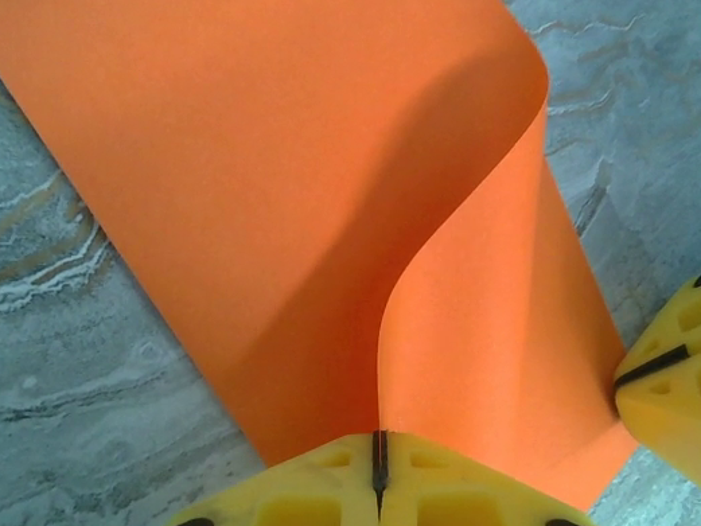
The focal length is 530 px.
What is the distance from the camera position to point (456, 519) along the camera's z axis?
0.227ft

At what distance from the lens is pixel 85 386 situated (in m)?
0.084

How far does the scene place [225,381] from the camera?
0.093 meters

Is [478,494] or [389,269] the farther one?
[389,269]

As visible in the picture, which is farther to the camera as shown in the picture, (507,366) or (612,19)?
(612,19)

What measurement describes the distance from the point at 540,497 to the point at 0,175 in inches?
3.46

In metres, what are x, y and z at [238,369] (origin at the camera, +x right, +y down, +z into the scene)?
(-0.020, 0.019, 0.095)

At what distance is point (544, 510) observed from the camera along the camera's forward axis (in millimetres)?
62

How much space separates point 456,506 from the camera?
6.8 cm

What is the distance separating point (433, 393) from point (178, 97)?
0.076m

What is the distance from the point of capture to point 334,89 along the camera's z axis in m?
0.103

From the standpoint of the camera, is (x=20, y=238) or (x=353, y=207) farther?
(x=353, y=207)

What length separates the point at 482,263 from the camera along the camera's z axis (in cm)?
11.6

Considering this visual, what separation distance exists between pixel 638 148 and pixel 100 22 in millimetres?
137

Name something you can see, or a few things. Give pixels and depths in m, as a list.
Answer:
- paper (271, 147): 0.097 m
- table (42, 482): 0.081 m

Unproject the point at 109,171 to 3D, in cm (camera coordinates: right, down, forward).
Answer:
(-3.8, -1.5, 8.5)

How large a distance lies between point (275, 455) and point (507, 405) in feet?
0.182

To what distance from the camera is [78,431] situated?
0.274 ft
